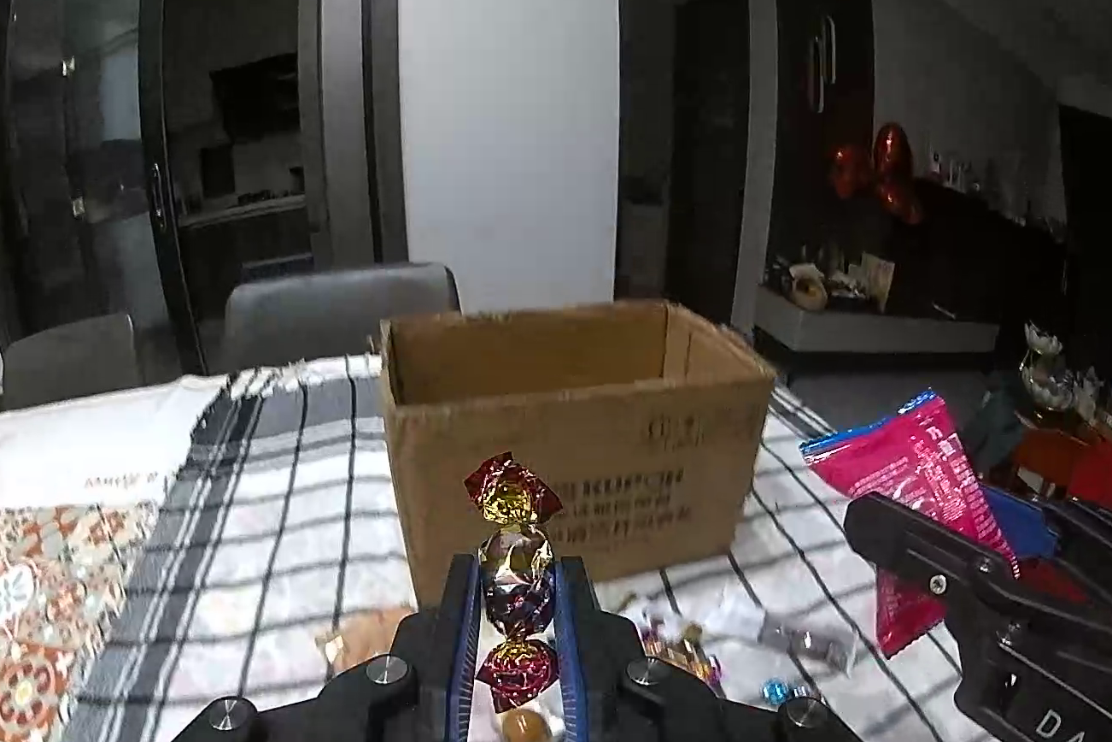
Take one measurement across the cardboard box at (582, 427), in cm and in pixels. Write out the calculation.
True size ≈ 20.3 cm
Edge pixels: (567, 309), (603, 577)
Size in the image = sqrt((603 - 567)^2 + (577 - 309)^2) = 270 px
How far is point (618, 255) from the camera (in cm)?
147.3
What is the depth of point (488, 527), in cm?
30.3
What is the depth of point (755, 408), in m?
0.299
